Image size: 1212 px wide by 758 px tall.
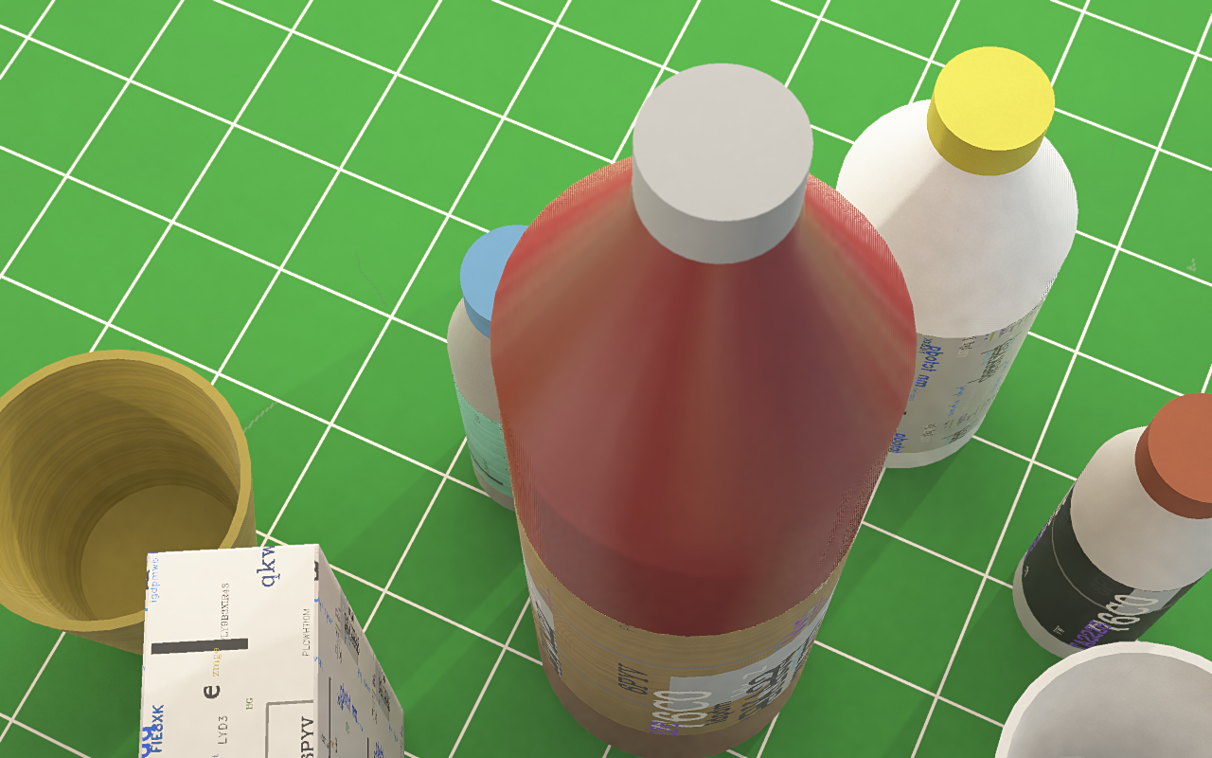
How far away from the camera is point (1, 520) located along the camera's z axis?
21.45 inches

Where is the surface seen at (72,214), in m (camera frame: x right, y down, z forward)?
(-0.190, -0.058, 0.649)

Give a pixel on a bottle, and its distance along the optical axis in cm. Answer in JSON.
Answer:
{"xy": [695, 413], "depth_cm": 33.9}

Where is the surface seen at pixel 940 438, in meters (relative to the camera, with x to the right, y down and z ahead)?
(0.108, 0.019, 0.588)

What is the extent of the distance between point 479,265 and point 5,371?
0.22 metres

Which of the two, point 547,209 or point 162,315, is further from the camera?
point 162,315

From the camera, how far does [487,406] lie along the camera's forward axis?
20.54 inches

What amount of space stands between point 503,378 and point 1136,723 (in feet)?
0.87

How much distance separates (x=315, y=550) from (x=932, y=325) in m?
0.19

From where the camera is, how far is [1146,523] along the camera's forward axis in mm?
483

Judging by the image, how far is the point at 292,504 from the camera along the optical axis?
1.992 feet

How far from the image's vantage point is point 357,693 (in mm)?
469

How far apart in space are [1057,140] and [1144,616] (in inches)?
7.84

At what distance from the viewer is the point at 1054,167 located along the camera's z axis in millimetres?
490

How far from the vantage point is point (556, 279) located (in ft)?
1.15

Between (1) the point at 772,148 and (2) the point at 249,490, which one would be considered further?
(2) the point at 249,490

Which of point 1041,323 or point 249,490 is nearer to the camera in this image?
point 249,490

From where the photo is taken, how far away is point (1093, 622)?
0.55 m
